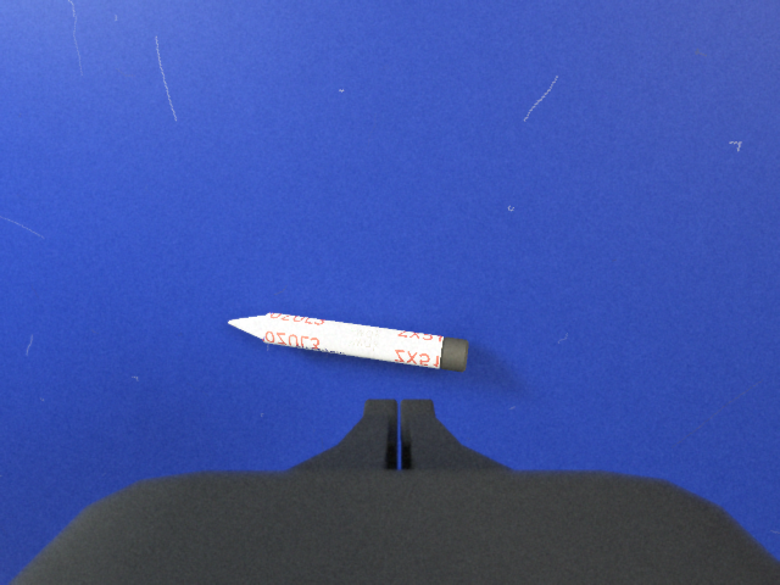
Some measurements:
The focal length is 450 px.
- In this picture, the marker @ <358, 340> is left of the gripper or right? Tell me briefly.
- I'm going with left.
- Along the line the hand is pointing, how far ahead of the fingertips does the marker @ <358, 340> lie? Tell me briefly.
- I'd say 76 mm.
- Tool tip moves 41 mm along its heading. Still short of the spot at pixel <638, 461> afterwards? Answer yes or no.
- yes
- For alignment with the spot at pixel <129, 297>, how should the TCP move sideways and vertically in the tool frame? Tell me briefly.
- I'd say 123 mm left and 6 mm up.
- What about the spot at pixel <739, 402>, within 300 mm of the jaw tips? Answer yes or no.
- yes
